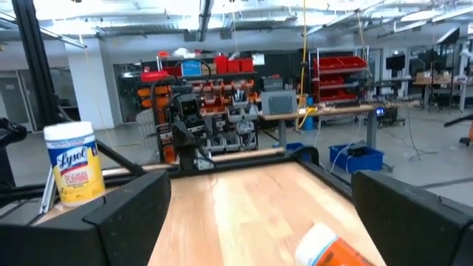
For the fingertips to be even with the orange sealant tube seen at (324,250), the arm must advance 8.4 cm.
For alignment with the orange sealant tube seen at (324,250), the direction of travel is right.
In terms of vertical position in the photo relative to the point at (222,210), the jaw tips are further up.
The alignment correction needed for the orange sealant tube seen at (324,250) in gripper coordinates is 7.5 cm right and 13.4 cm down.
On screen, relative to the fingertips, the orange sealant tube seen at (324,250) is lower.
